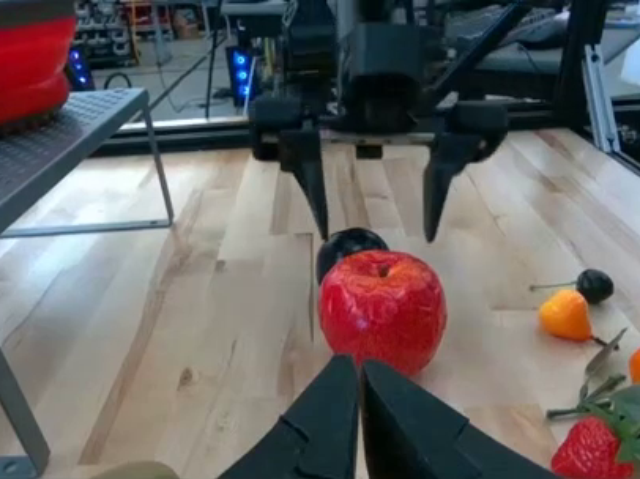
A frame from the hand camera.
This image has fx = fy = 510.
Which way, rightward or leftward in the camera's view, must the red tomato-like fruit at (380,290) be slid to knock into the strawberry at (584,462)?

rightward

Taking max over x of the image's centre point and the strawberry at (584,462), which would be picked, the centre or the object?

the object

